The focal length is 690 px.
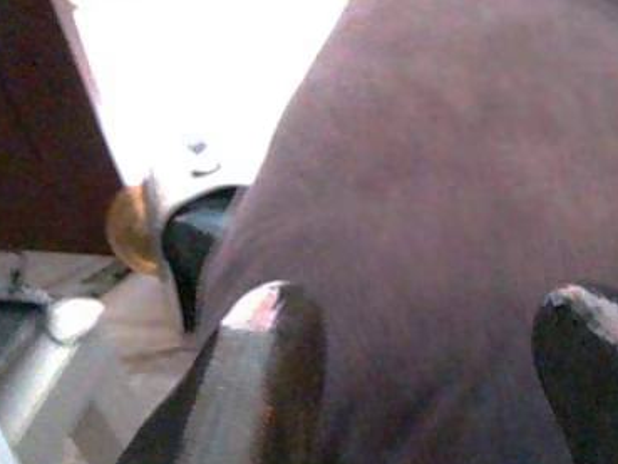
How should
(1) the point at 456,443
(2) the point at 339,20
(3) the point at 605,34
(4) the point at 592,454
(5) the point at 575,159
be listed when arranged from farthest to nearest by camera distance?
(2) the point at 339,20, (3) the point at 605,34, (5) the point at 575,159, (1) the point at 456,443, (4) the point at 592,454

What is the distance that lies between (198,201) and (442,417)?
730mm

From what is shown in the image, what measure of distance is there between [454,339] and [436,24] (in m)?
0.222

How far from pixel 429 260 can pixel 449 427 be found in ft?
0.182

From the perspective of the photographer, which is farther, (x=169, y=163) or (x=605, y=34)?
(x=169, y=163)

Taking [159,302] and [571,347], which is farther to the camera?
[159,302]

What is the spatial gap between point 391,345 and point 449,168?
8.0 centimetres

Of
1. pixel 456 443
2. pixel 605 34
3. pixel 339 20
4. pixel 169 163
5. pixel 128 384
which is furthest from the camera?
pixel 169 163

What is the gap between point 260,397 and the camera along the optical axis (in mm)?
68

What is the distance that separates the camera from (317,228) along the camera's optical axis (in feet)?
0.819

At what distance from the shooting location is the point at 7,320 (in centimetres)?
54.6

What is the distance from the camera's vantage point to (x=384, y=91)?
1.025 ft

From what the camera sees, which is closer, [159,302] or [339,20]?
[339,20]

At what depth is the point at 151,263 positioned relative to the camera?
1025mm

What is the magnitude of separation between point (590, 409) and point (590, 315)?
0.039 ft

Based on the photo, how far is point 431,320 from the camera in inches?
8.40

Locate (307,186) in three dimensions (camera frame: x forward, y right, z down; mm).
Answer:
(271, 0, -18)

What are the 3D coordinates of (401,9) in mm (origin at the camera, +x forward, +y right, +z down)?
(408, 56, -134)

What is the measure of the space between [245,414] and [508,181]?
20.3 centimetres

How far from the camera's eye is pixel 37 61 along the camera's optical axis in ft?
3.289

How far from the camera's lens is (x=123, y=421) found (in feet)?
2.089

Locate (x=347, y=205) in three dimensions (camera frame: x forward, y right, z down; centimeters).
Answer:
(25.4, 1.5, -1.0)

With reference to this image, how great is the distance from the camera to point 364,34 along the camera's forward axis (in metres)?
0.383
